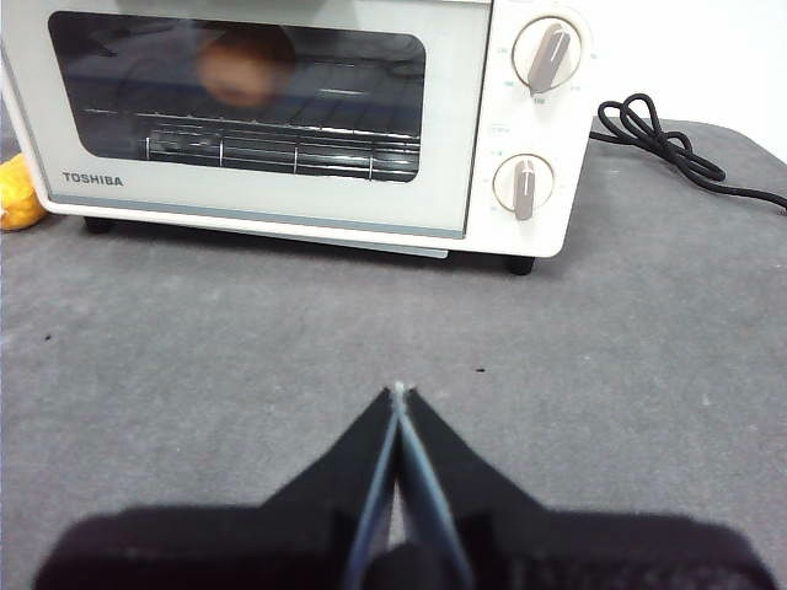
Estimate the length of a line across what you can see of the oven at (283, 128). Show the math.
Actual size ~ 35.6 cm
Edges: (16, 128), (588, 128)
Size in the image = 588 - 16 = 572 px
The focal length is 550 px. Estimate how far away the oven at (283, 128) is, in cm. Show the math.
Depth = focal length * actual size / size in the image = 550 * 35.6 / 572 = 34.2 cm
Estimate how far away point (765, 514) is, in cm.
24.6
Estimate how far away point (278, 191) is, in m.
0.364
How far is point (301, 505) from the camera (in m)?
0.078
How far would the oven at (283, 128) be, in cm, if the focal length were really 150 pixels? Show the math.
Depth = focal length * actual size / size in the image = 150 * 35.6 / 572 = 9.3 cm
